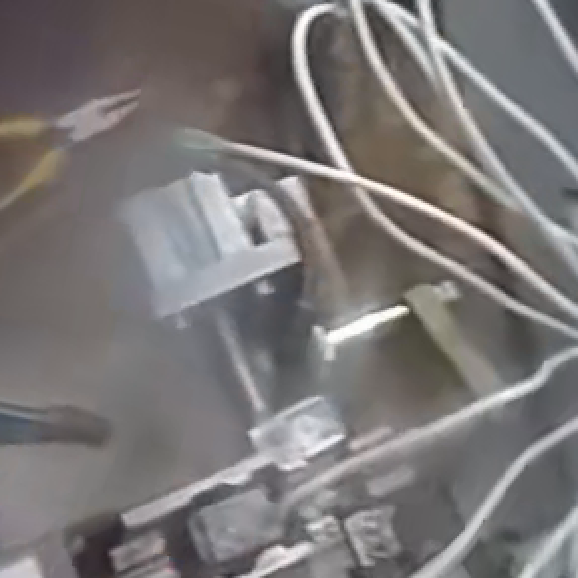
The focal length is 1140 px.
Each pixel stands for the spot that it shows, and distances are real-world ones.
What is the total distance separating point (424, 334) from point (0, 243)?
21.7 centimetres

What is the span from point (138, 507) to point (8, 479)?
0.191 feet

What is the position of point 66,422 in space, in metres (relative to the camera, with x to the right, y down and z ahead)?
(-0.097, 0.058, 0.498)

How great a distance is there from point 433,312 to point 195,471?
0.475ft

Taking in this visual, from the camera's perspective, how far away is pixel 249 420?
0.51m

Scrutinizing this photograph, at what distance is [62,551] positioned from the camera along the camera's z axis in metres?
0.49

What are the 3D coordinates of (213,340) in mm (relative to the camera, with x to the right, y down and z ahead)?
(-35, 23, 522)

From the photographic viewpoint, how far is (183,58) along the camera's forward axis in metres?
0.65

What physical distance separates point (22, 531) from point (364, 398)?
17.8 cm

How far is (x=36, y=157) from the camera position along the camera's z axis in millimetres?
593

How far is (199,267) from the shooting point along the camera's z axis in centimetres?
50.7

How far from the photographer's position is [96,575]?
1.601ft

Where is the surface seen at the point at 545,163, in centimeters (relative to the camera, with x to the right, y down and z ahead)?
(14.5, -7.2, 66.0)

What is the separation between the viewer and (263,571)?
48.5 cm

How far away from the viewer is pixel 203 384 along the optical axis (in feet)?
1.68

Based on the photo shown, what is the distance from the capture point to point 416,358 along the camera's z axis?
57.4cm
